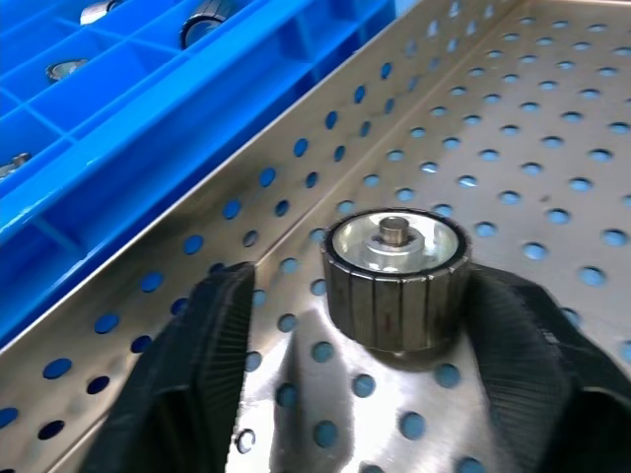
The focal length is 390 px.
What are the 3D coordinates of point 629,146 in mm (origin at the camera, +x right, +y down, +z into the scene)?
(112, -33, 135)

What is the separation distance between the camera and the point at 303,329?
119 mm

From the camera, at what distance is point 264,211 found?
0.13 m

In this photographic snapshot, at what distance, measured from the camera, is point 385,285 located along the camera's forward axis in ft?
0.29

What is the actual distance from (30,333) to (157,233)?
3.8 cm

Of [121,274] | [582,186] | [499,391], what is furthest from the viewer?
[582,186]

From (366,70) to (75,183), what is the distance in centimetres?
10.2

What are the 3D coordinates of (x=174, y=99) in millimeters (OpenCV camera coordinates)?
(-40, -40, 111)

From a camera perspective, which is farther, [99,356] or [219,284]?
[99,356]

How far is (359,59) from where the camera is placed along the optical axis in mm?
135

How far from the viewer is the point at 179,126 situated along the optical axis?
0.12m

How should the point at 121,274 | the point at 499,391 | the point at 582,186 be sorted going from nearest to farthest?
the point at 499,391, the point at 121,274, the point at 582,186

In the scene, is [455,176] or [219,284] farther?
[455,176]

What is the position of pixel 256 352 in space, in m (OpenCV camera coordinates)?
(-0.017, 0.034, 0.118)

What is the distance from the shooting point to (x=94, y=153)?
4.00 inches

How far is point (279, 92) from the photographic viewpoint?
0.446 ft

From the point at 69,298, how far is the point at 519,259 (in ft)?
0.41

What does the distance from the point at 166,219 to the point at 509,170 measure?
11.9 cm

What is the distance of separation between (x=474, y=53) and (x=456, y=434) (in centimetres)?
17.4

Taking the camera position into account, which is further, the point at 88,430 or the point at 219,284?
the point at 88,430

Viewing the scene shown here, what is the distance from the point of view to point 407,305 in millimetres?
91

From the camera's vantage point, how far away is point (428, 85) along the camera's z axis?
173mm

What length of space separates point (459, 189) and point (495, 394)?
0.08 metres
